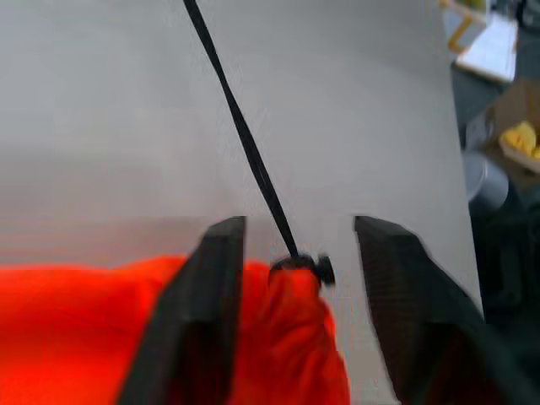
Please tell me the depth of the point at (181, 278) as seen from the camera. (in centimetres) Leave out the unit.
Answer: 7.0
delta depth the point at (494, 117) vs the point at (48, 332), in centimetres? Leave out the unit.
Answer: 104.7
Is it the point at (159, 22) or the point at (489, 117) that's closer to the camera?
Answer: point at (159, 22)
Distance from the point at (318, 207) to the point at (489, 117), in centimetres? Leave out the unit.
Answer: 130.5
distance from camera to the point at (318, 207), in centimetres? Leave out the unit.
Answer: 14.6
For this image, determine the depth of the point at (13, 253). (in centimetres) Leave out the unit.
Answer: 10.3
